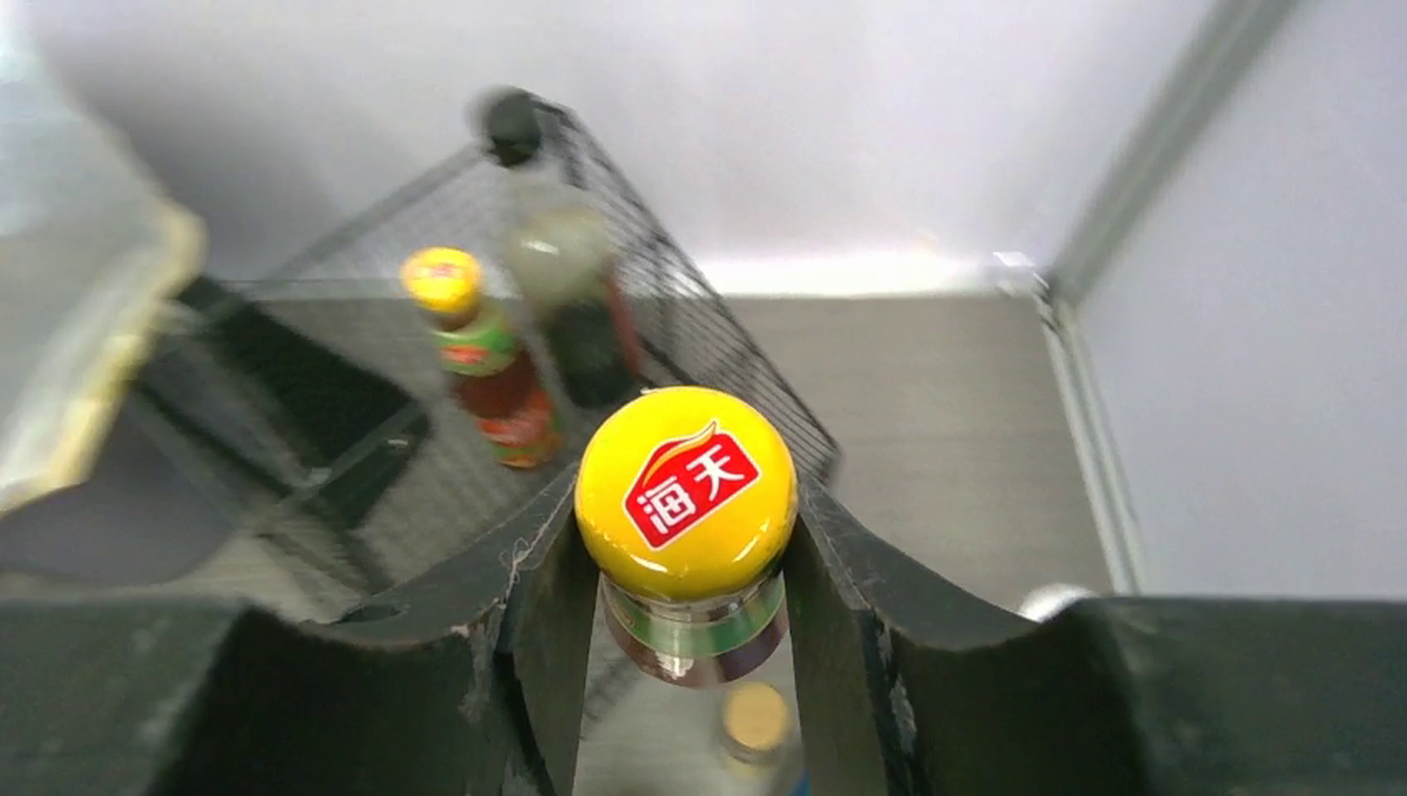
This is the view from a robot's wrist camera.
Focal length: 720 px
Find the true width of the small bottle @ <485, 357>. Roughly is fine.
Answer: The true width of the small bottle @ <485, 357> is 4 centimeters.
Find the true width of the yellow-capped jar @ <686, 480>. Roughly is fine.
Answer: The true width of the yellow-capped jar @ <686, 480> is 3 centimeters.
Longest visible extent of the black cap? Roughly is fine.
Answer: From one end to the other, the black cap is roughly 4 centimeters.
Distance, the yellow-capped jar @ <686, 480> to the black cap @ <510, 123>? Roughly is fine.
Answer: Measured point to point, the yellow-capped jar @ <686, 480> and the black cap @ <510, 123> are 26 centimeters apart.
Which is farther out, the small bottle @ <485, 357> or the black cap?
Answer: In this photo, of the small bottle @ <485, 357> and the black cap, the more distant one is the small bottle.
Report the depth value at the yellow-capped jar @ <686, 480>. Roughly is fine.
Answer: The camera sees the yellow-capped jar @ <686, 480> at a depth of 11 centimeters.
